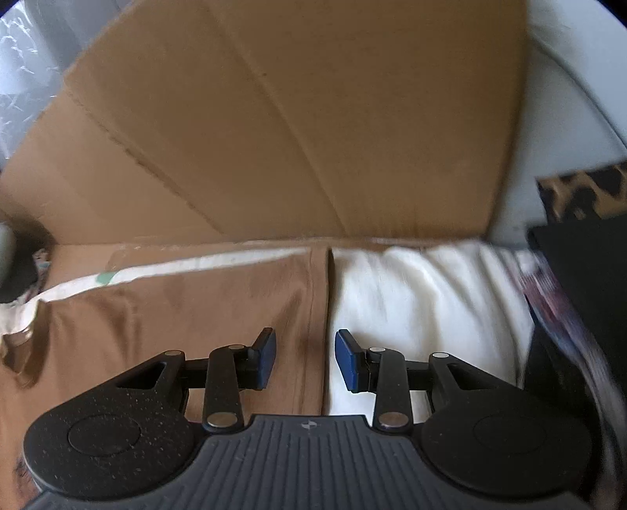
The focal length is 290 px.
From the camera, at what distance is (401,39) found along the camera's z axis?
76 mm

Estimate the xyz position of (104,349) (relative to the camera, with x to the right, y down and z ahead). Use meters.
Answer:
(-0.208, 0.092, 0.229)

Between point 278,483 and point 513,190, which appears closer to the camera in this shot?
point 278,483

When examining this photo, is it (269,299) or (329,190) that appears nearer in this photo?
(329,190)

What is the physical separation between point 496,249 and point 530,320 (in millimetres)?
56

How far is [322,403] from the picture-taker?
0.153 m

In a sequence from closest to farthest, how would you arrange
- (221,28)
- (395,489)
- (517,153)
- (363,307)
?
(395,489)
(221,28)
(517,153)
(363,307)

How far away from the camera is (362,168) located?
0.491 ft

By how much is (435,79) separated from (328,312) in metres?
0.144

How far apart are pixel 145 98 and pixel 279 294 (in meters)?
0.150

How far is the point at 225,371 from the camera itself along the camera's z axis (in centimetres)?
7.6

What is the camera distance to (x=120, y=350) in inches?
8.74

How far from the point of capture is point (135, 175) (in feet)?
0.672

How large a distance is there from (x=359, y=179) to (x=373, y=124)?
0.138 ft

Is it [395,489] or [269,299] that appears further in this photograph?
[269,299]

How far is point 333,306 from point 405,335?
0.164 ft

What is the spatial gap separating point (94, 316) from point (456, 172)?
0.363m

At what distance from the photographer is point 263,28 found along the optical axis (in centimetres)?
8.0

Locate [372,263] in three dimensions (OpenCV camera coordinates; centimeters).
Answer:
(4.2, 0.3, 19.3)

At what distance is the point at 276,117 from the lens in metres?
0.126

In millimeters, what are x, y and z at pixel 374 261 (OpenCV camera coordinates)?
(44, 2, 193)

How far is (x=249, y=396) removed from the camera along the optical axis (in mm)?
167

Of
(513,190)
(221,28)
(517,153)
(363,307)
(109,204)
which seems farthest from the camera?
(109,204)
